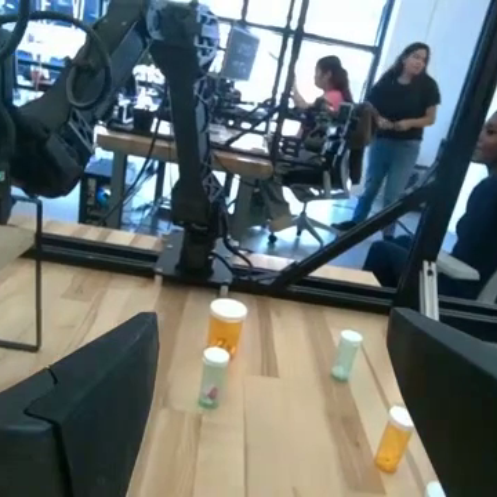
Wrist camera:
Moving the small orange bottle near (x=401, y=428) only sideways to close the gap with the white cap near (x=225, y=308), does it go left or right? left
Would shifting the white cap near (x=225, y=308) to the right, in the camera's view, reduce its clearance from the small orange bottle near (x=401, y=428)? yes
